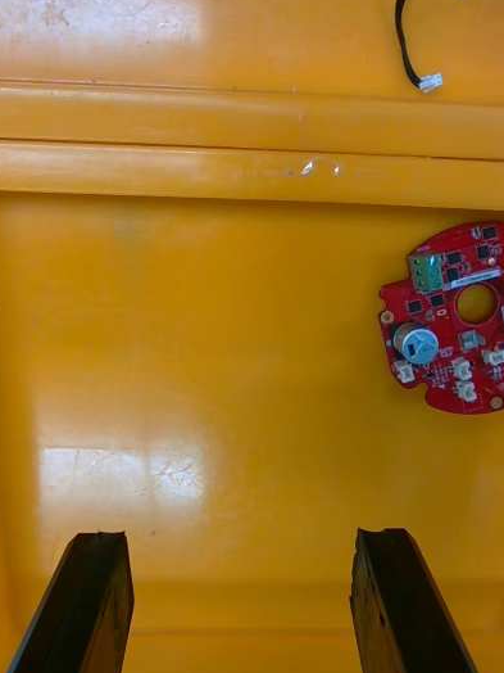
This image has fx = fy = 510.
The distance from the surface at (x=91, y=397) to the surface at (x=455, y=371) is 17.7 centimeters.
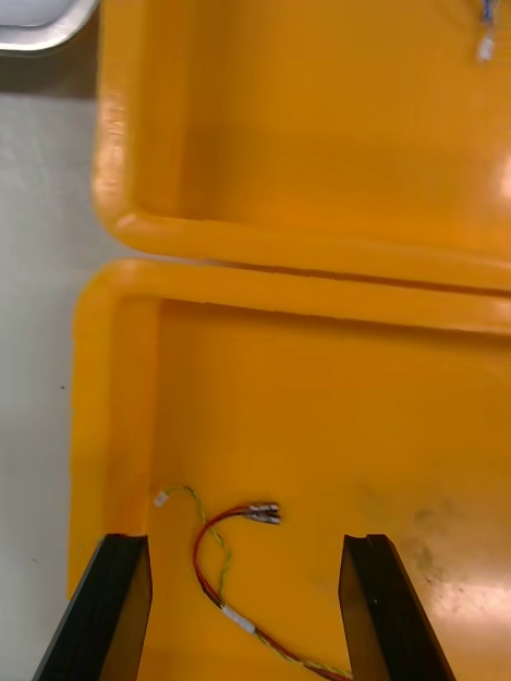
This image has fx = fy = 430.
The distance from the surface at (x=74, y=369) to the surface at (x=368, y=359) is 15.1 centimeters.
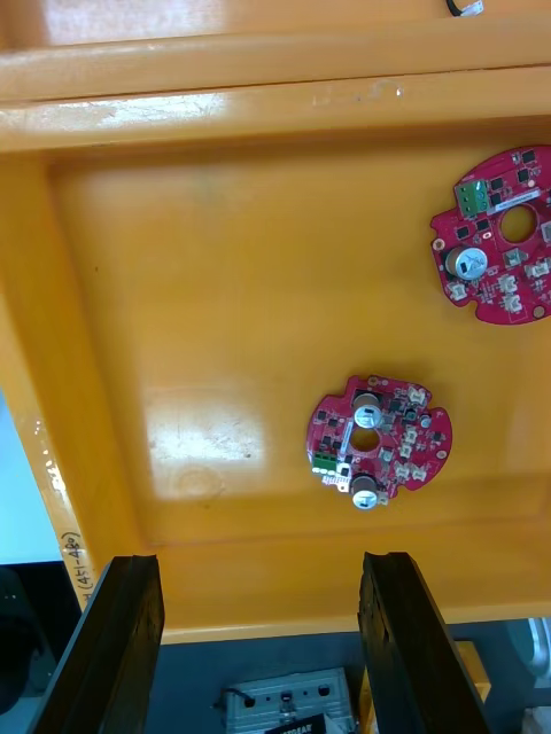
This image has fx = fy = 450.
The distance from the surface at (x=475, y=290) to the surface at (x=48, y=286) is 22.4 centimeters.
